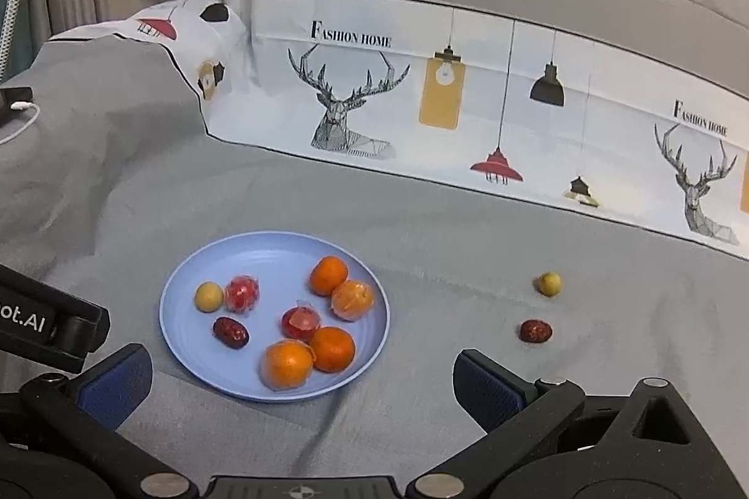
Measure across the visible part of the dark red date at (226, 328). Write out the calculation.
Actual size ≈ 3.3 cm
Edge pixels: (215, 320), (246, 344)
Size in pixels = √((246 − 215)² + (344 − 320)²) = 39 px
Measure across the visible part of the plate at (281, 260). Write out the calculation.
Actual size ≈ 19.5 cm
Edge pixels: (159, 316), (389, 316)
Size in pixels = 389 − 159 = 230 px
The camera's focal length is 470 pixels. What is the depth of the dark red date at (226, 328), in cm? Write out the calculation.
Depth = focal length × actual size / size in pixels = 470 × 3.3 / 39 = 39.8 cm
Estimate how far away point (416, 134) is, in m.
0.671
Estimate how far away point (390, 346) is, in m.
0.391
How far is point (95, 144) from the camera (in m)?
0.449
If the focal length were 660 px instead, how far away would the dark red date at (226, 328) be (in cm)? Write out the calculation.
Depth = focal length × actual size / size in pixels = 660 × 3.3 / 39 = 55.8 cm
